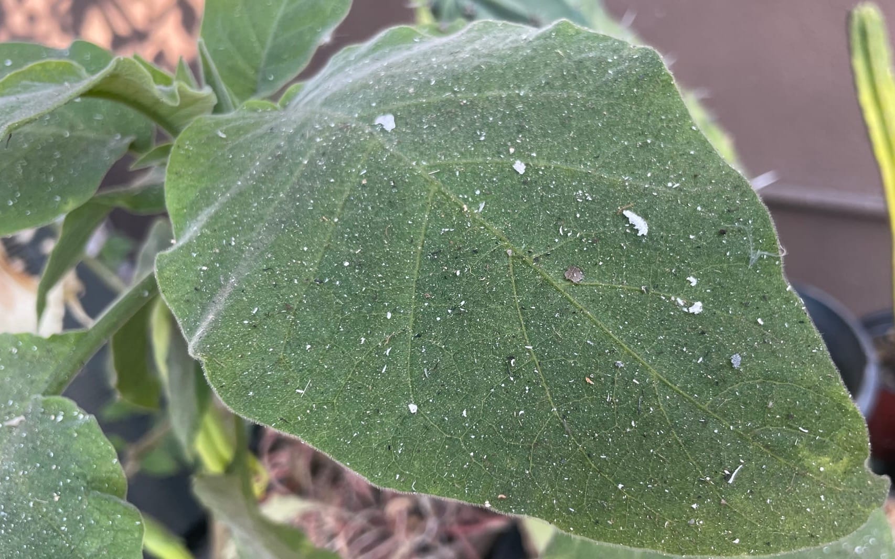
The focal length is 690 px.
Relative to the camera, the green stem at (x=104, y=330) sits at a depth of 177 millimeters.
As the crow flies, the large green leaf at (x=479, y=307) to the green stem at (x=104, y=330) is 106 millimeters.
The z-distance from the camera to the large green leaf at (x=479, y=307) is 128 millimeters.
